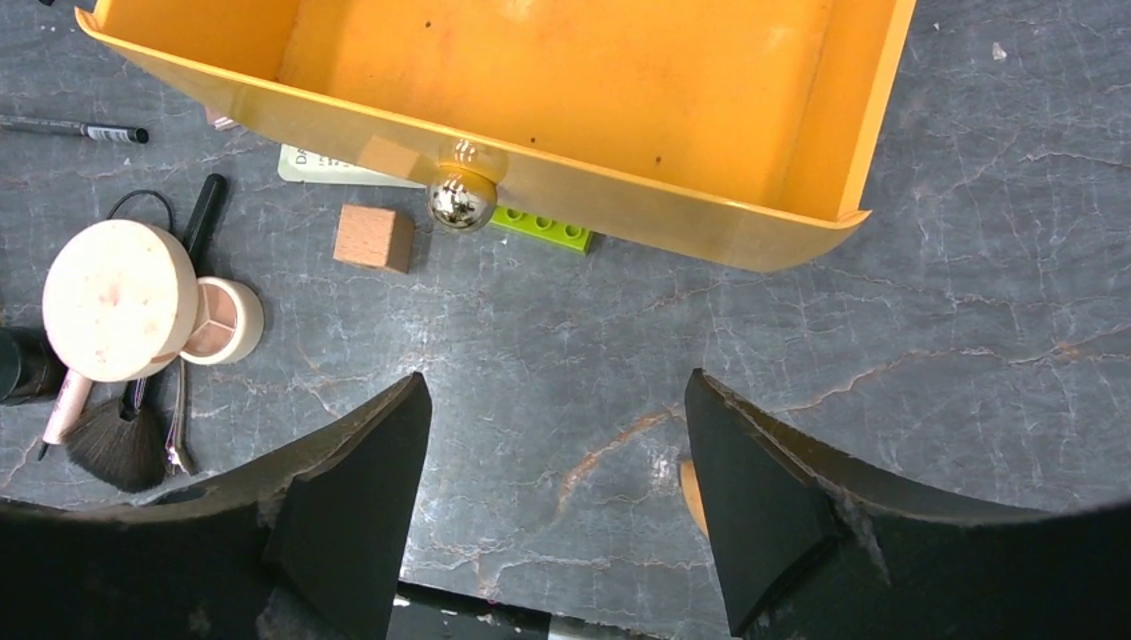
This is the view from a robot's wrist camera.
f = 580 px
Not the length, the width: how wide is the wooden block at <375, 230>? Tell me briefly.
Measured across, the wooden block at <375, 230> comes to 37 millimeters.
